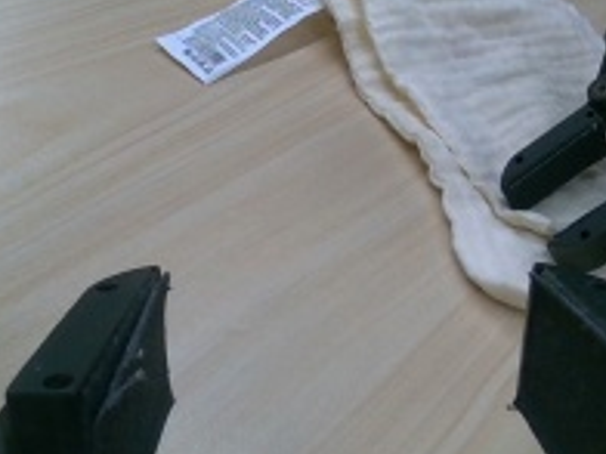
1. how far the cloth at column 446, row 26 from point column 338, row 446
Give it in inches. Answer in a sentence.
I get 8.2 inches.
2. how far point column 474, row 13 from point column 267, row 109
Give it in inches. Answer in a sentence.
I get 4.8 inches.
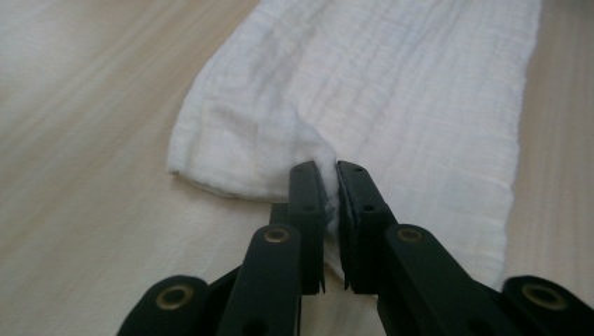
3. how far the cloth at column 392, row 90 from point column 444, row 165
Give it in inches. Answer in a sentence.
I get 1.8 inches.
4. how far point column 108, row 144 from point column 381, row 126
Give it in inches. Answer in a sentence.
I get 4.1 inches.
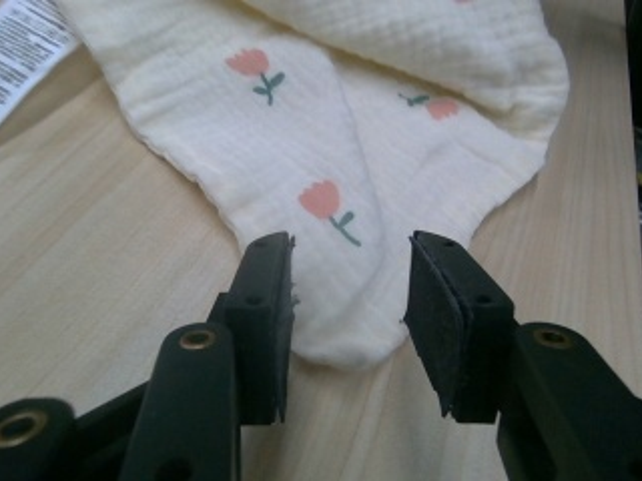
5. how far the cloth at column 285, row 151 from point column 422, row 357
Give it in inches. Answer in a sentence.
I get 3.7 inches.
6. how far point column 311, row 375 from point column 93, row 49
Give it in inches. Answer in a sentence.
I get 5.7 inches.
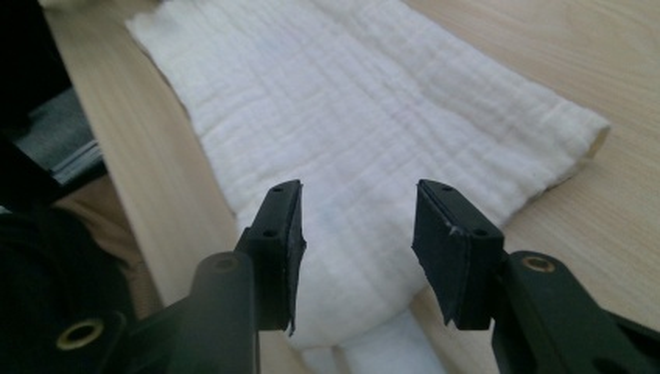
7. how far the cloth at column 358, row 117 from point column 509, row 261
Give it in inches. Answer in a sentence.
I get 4.8 inches.
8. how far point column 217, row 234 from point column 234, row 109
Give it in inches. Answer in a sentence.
I get 3.1 inches.
